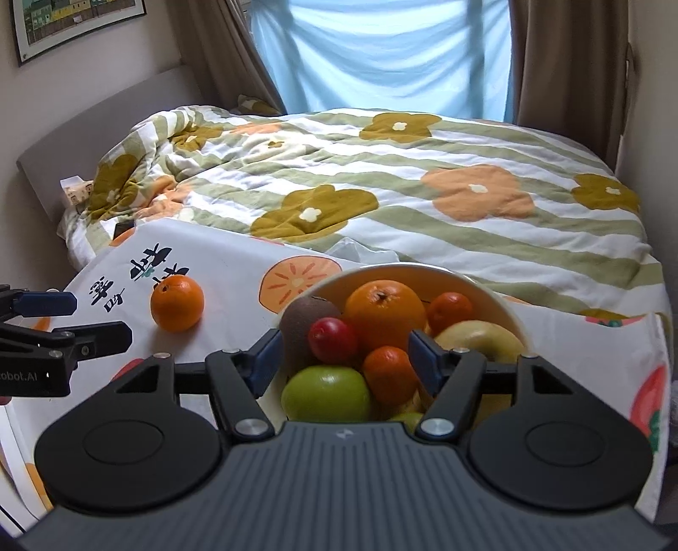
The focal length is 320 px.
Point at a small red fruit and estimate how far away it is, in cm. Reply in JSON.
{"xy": [333, 341], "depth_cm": 19.4}
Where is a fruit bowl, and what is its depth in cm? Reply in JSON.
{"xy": [424, 280], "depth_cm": 25.8}
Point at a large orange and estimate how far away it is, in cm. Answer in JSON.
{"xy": [177, 301], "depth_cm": 26.7}
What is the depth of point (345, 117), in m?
1.168
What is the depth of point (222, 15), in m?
1.191
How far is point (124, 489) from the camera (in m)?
0.032
